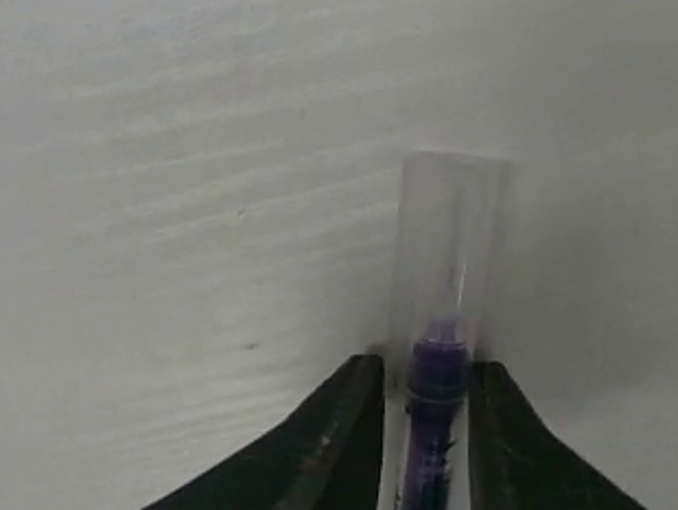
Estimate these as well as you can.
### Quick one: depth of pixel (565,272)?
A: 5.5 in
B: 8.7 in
A: 5.5 in

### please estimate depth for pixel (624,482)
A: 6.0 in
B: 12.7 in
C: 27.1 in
A: 6.0 in

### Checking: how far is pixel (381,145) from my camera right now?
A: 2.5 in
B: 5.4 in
B: 5.4 in

